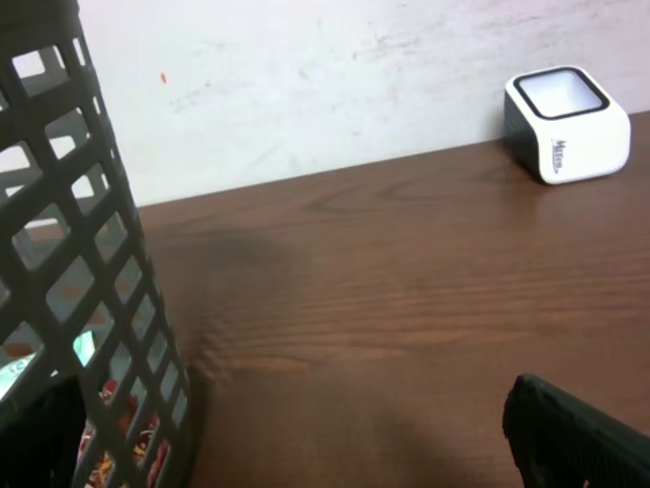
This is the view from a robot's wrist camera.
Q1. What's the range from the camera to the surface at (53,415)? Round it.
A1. 8 cm

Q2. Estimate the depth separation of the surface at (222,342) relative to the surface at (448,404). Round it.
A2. 8 cm

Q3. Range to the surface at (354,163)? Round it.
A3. 62 cm

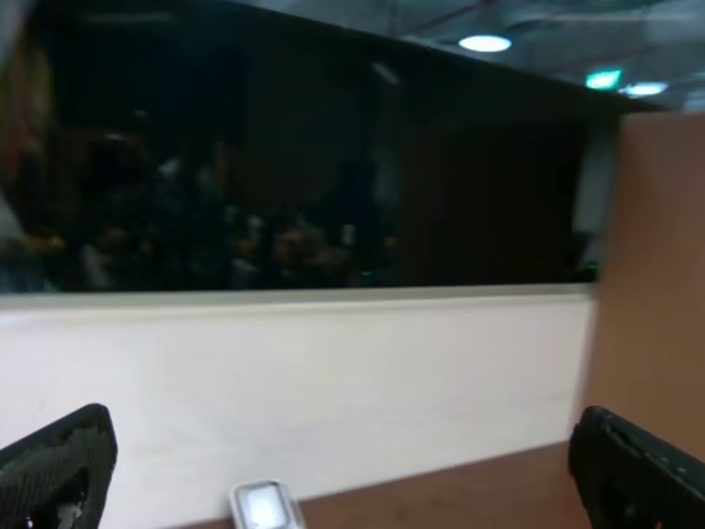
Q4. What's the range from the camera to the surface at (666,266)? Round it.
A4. 95 cm

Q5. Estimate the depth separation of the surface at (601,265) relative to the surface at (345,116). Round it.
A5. 29 cm

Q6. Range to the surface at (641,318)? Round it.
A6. 99 cm

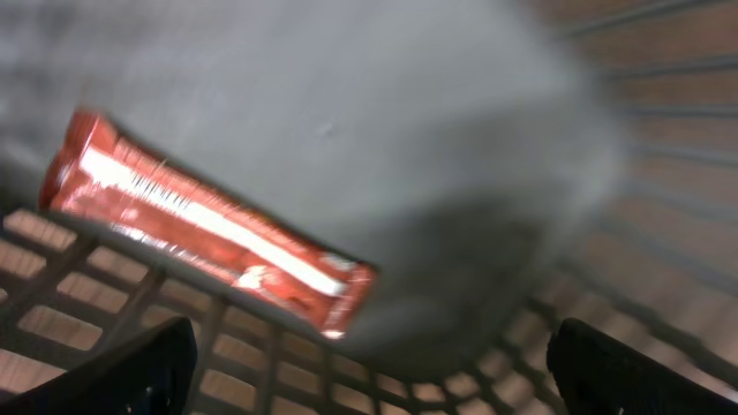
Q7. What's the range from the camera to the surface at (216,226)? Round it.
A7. 21 cm

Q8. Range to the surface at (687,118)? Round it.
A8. 20 cm

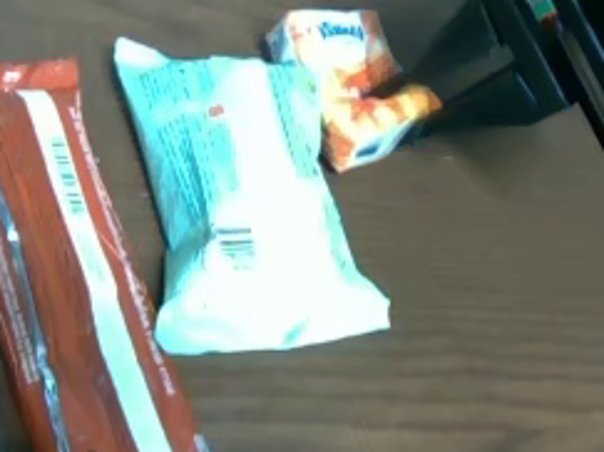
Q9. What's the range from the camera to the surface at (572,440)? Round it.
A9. 31 cm

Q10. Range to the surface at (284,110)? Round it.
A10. 28 cm

